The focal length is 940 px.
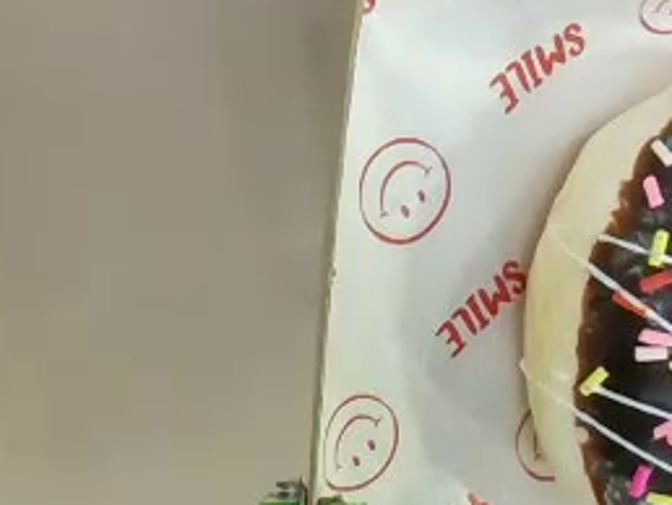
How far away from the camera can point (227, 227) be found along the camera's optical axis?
0.437m

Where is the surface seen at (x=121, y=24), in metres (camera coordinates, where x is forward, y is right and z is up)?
(0.401, -0.093, 0.101)

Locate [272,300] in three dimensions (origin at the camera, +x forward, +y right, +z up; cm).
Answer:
(45.2, -3.0, -2.3)

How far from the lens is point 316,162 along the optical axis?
16.89 inches

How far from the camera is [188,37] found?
405mm

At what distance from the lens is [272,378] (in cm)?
46.6

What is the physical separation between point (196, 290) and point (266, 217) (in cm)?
5.0

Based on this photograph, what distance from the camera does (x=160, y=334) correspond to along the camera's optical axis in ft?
1.488

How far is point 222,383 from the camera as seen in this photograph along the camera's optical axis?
0.465 meters

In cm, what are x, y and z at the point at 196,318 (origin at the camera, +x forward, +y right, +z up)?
(45.2, -6.7, -3.2)

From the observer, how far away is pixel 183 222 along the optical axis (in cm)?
43.4

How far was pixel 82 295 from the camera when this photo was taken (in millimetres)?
443

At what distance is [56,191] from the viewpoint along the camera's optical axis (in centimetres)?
42.5
